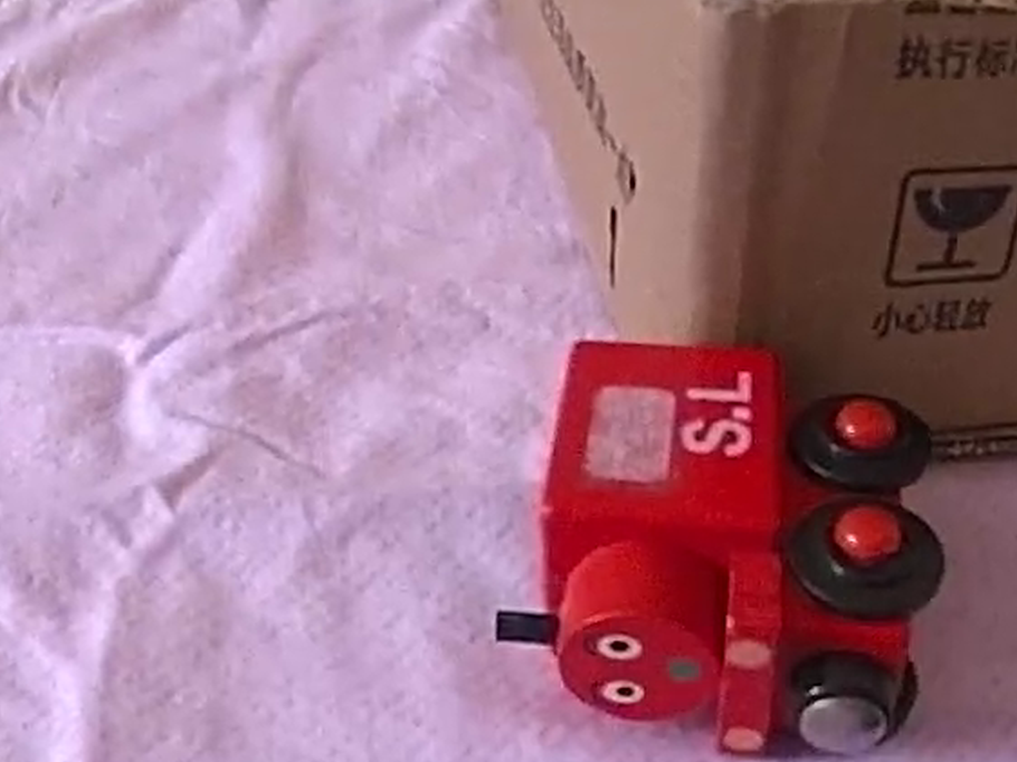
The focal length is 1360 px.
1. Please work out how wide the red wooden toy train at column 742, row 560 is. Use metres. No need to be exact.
about 0.05 metres
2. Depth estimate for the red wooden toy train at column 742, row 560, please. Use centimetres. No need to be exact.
about 16 centimetres
